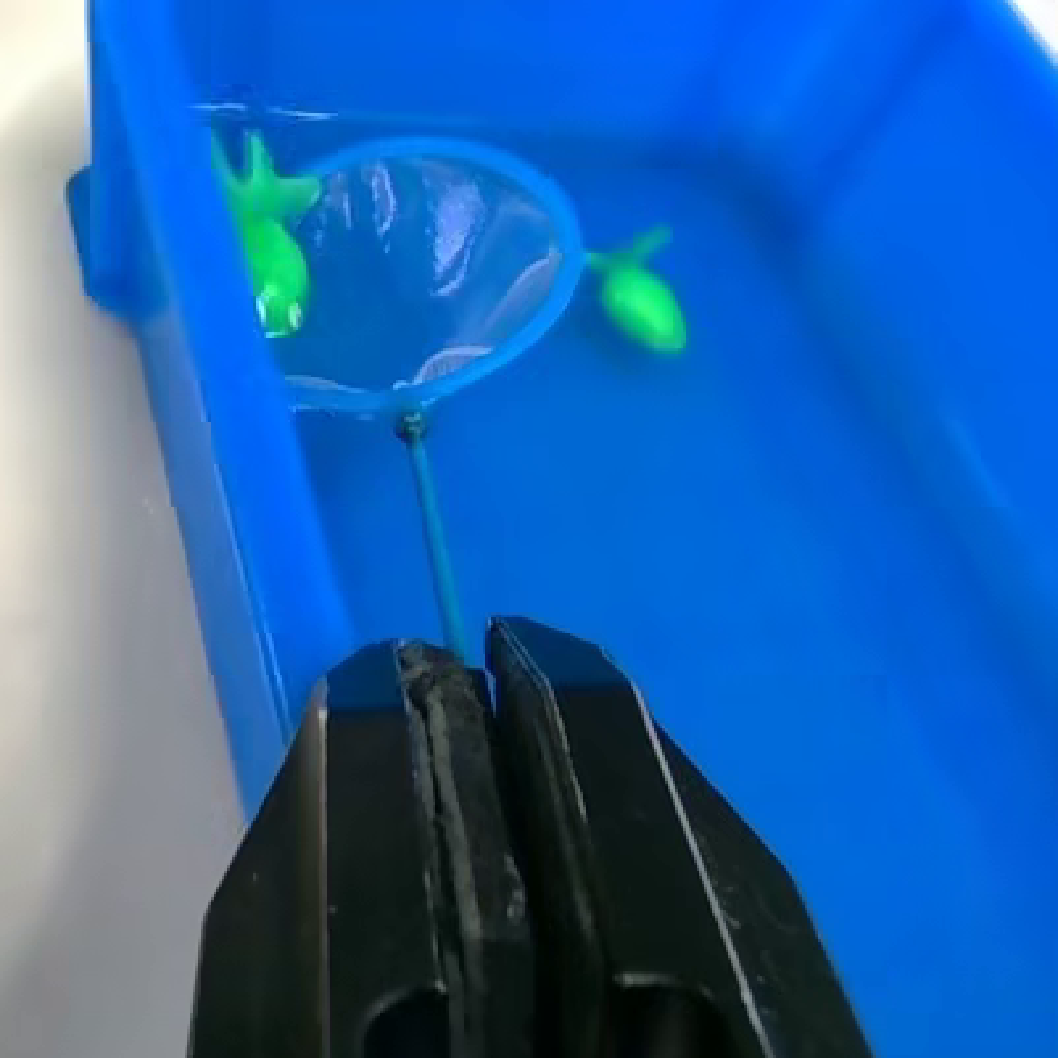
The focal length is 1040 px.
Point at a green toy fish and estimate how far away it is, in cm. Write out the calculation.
Location: (634, 296)
Edges: (598, 302), (671, 289)
Size in pixels = sqrt((671 - 598)^2 + (302 - 289)^2) = 74 px
True size ≈ 1.7 cm
Depth = focal length * true size / size in pixels = 1040 * 1.7 / 74 = 23.9 cm
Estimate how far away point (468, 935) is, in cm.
6.0
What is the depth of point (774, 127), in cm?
26.5
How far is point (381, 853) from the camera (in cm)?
6.2
